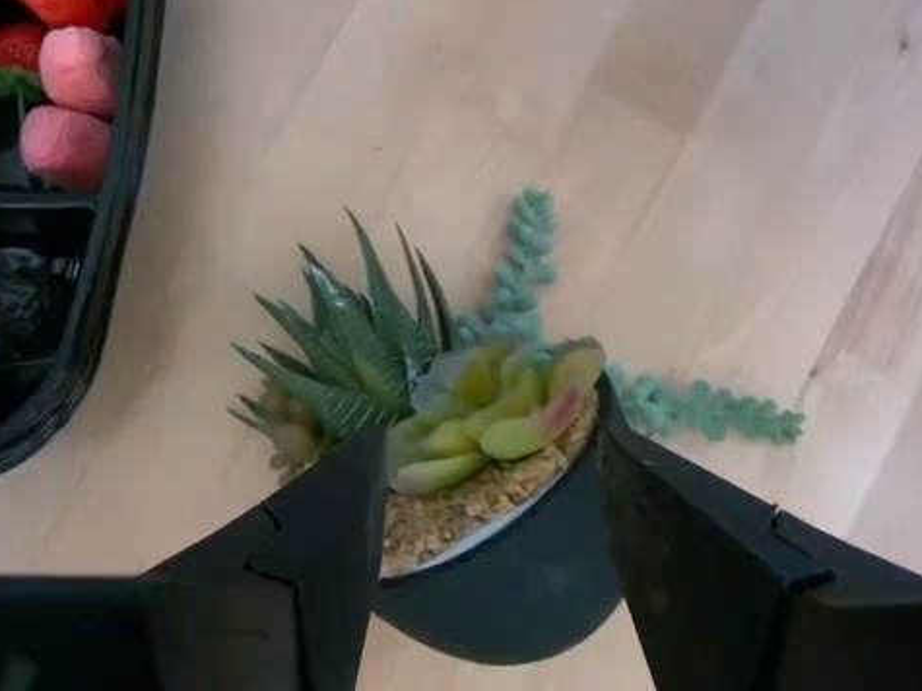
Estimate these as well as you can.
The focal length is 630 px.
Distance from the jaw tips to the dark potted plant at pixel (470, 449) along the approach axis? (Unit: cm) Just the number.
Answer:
4.3
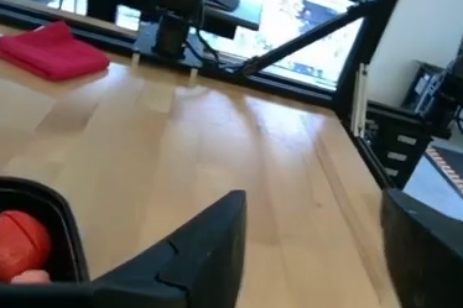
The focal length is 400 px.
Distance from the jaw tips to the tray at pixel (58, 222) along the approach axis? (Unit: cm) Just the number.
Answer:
16.3
